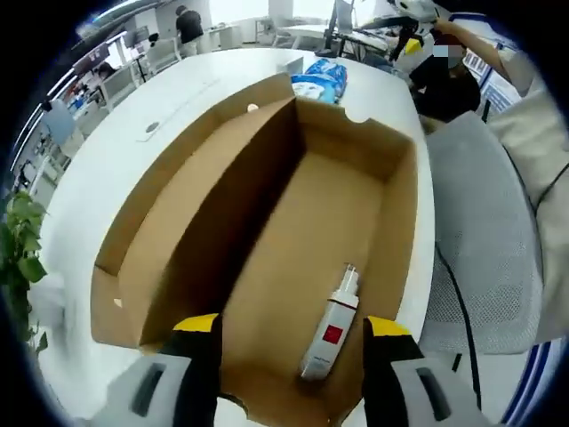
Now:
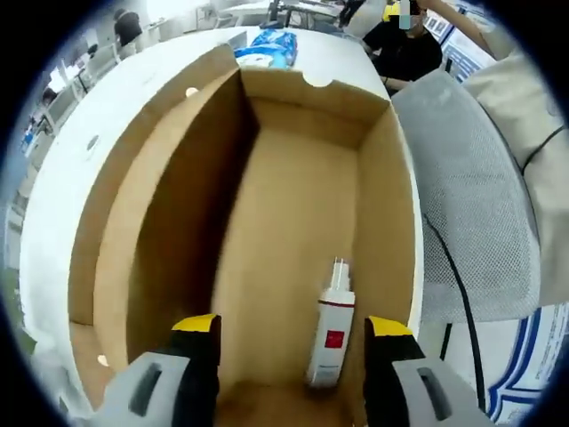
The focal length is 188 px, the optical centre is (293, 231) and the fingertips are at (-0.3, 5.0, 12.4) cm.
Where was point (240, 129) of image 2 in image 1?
[288, 149]
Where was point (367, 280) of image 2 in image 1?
[371, 288]
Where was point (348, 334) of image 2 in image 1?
[347, 332]
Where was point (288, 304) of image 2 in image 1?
[300, 299]
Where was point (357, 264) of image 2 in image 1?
[366, 276]
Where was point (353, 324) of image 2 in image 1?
[352, 324]
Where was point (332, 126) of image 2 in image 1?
[366, 158]
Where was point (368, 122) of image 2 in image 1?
[397, 158]
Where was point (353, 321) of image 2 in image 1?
[353, 322]
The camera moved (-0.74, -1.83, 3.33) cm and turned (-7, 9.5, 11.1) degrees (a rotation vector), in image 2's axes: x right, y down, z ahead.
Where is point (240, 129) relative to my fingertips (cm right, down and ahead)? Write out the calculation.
Same point in image 1: (288, 149)
Lens distortion: too large to triangulate
Depth ≈ 17.6 cm
Right of the camera ≈ -5.7 cm
Down from the camera ≈ -11.1 cm
Offset = (right, down, depth) - fingertips = (-5.7, -11.1, 17.6) - (-0.3, 5.0, 12.4) = (-5.4, -16.1, 5.2) cm
Between the fingers? no
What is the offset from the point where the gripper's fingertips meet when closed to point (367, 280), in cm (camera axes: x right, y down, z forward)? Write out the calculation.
Same point in image 1: (371, 288)
Lens distortion: small
With the camera's turn undone = (371, 288) rotated by (7, -9.5, -11.1) degrees = (342, 250)
Shift in y = 250 - 280 = -30 px
Pixels from centre = 250 - 231 = 19 px
Depth = (focal length × move down - pixels from centre × move ahead) / shift = (188 × (-1.83) - 19 × 3.33) / (-30) = (-344.04 - 63.27) / (-30) = -407.31 / (-30) = 13.6 cm
Right of the camera ≈ 5.8 cm
Down from the camera ≈ 3.8 cm
Offset = (right, down, depth) - fingertips = (5.8, 3.8, 13.6) - (-0.3, 5.0, 12.4) = (6.1, -1.2, 1.2) cm
Between the fingers? no
